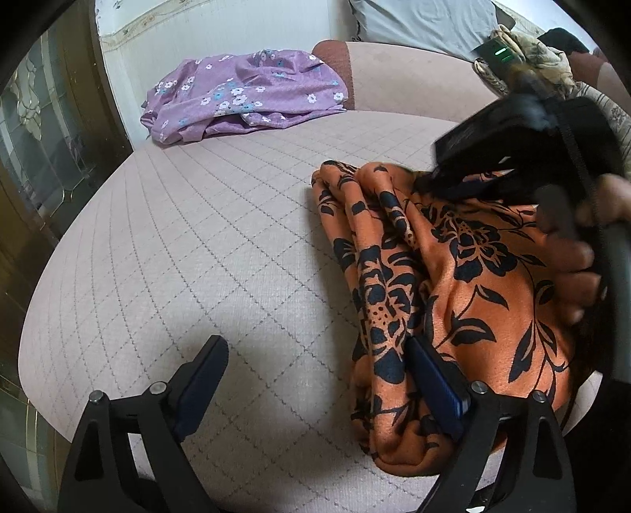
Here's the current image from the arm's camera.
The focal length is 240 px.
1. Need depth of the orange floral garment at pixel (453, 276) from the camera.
It's about 11.1 cm away.
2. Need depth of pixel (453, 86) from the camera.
It's about 43.8 cm away.
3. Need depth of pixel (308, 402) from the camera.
It's about 12.3 cm away.
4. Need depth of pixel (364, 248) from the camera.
It's about 12.5 cm away.
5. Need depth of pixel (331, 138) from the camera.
It's about 35.8 cm away.
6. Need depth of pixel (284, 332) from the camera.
It's about 15.1 cm away.
